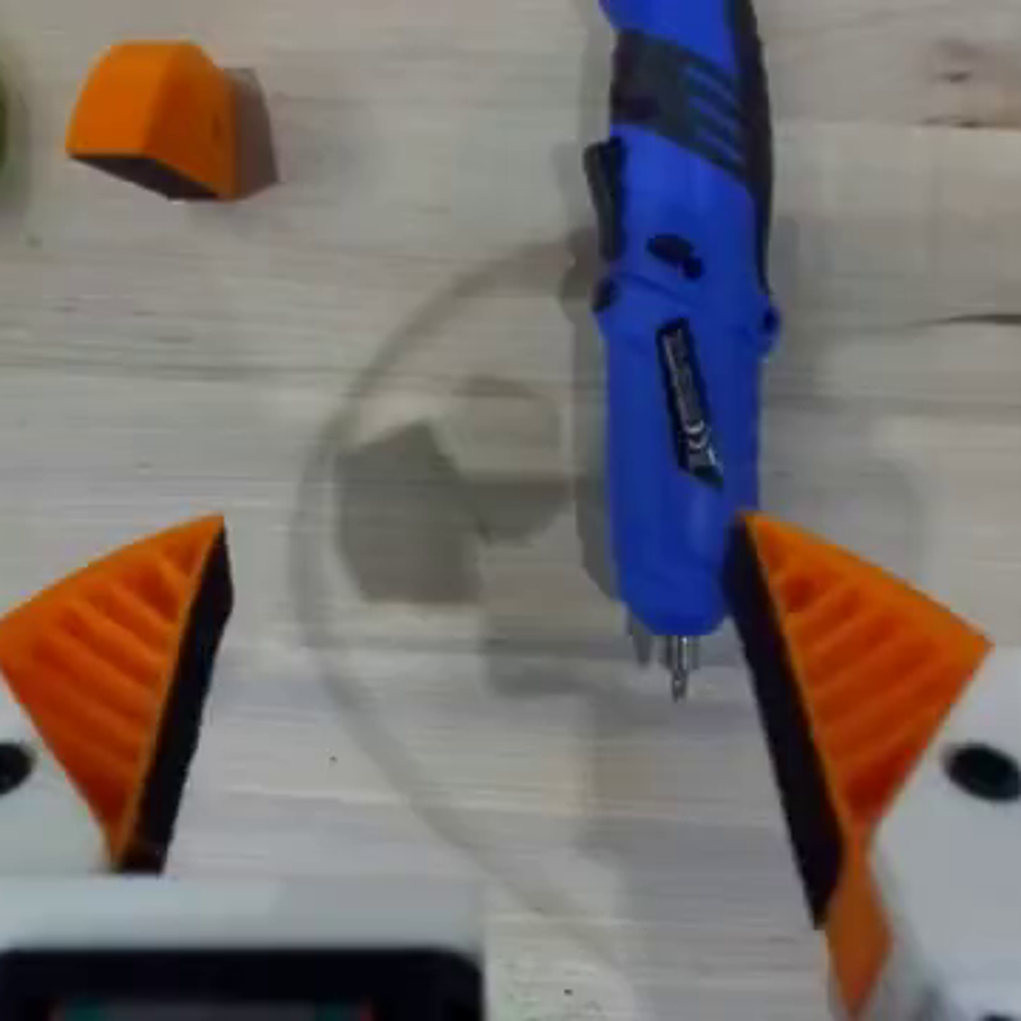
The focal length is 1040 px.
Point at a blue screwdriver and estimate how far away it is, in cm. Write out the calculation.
Location: (682, 165)
Edges: (604, 350), (771, 343)
Span in the image = √((771 - 604)² + (350 - 343)²) = 167 px
Actual span ≈ 4.9 cm
Distance = focal length × actual span / span in the image = 1040 × 4.9 / 167 = 30.5 cm
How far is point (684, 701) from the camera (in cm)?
35.8
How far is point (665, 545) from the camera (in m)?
0.307
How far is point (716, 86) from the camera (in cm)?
29.3
